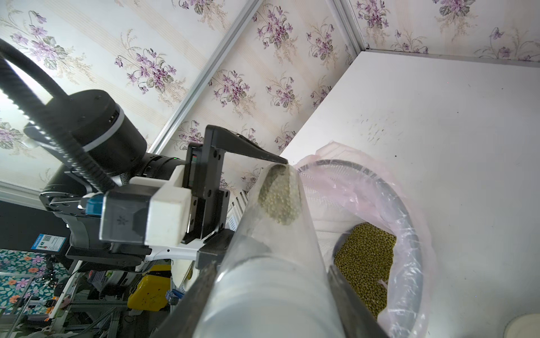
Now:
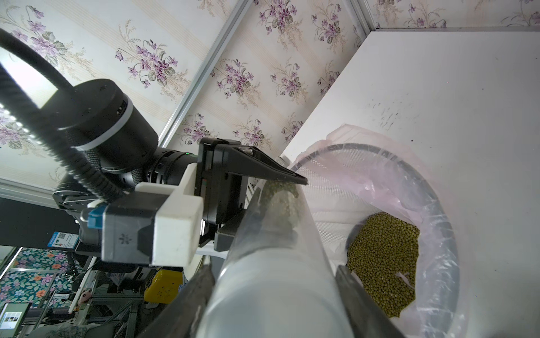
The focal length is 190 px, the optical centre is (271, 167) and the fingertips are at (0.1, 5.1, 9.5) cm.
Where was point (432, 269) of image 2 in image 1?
[401, 275]
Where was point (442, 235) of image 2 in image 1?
[410, 246]
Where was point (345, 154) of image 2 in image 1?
[332, 169]
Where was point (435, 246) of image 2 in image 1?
[405, 256]
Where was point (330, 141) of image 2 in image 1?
[319, 156]
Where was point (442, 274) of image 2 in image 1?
[409, 280]
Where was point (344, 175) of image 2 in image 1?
[331, 188]
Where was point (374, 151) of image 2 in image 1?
[357, 169]
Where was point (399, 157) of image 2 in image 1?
[378, 175]
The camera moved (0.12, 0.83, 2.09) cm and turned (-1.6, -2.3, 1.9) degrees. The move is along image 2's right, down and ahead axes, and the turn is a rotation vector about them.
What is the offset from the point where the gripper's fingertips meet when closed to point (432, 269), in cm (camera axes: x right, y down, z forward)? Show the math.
In image 1: (401, 275)
Lens distortion: small
With the camera's turn undone = (401, 275) rotated by (1.6, 2.3, -1.9) degrees = (414, 267)
Disparity in x = 414 − 432 = -18 px
Pixels from centre = 414 − 271 = 143 px
Depth = (focal length × move right − pixels from centre × move ahead) / disparity = (190 × 0.12 − 143 × 2.09) / (-18) = (22.8 − 298.87) / (-18) = -276.07 / (-18) = 15.3 cm
Right of the camera ≈ 13.0 cm
Down from the camera ≈ 7.7 cm
From the fingertips = (right, down, depth) − fingertips = (13.0, 7.7, 15.3) − (0.1, 5.1, 9.5) = (12.9, 2.6, 5.8) cm
Between the fingers? no
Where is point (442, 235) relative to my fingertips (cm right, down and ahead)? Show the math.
In image 1: (410, 246)
Lens distortion: small
With the camera's turn undone = (410, 246) rotated by (1.6, 2.3, -1.9) degrees = (423, 237)
Disparity in x = 423 − 442 = -19 px
Pixels from centre = 423 − 271 = 152 px
Depth = (focal length × move right − pixels from centre × move ahead) / disparity = (190 × 0.12 − 152 × 2.09) / (-19) = (22.8 − 317.68) / (-19) = -294.88 / (-19) = 15.5 cm
Right of the camera ≈ 14.0 cm
Down from the camera ≈ 5.2 cm
From the fingertips = (right, down, depth) − fingertips = (14.0, 5.2, 15.5) − (0.1, 5.1, 9.5) = (13.9, 0.1, 6.0) cm
Between the fingers? no
